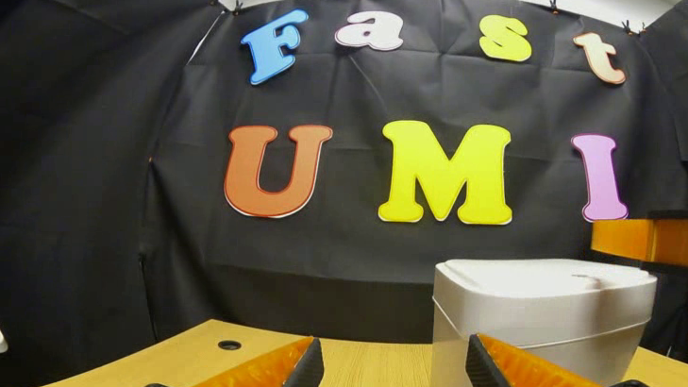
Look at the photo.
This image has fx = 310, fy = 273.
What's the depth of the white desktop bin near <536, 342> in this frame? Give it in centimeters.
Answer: 16.0
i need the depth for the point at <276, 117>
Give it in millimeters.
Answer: 879
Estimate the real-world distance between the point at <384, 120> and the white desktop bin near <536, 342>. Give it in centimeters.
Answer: 76.5
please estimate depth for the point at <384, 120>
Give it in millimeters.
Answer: 834
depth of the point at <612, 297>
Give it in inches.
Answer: 5.8
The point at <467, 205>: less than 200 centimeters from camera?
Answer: yes
